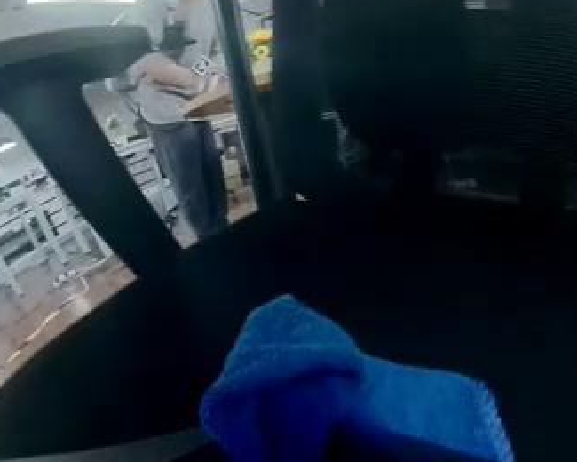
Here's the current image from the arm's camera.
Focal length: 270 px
Question: Guess how far the surface at x=270, y=429 is from the lens. In mm, please.
Answer: 66 millimeters.

Question: Can you tell how far the surface at x=363, y=123 is from the camera, in mm?
Answer: 261 millimeters.

Question: Quick one: how much further out is the surface at x=224, y=244 than the surface at x=89, y=169, in mm?
Answer: 76 millimeters.

Question: Looking at this photo, what's the depth of the surface at x=506, y=134, in mm?
Answer: 202 millimeters.

Question: Along the viewing direction, how far away is the surface at x=426, y=116, in mm?
Answer: 230 millimeters.

Question: Could you estimate how far the surface at x=295, y=57 is from the camera, in mm?
Answer: 256 millimeters.

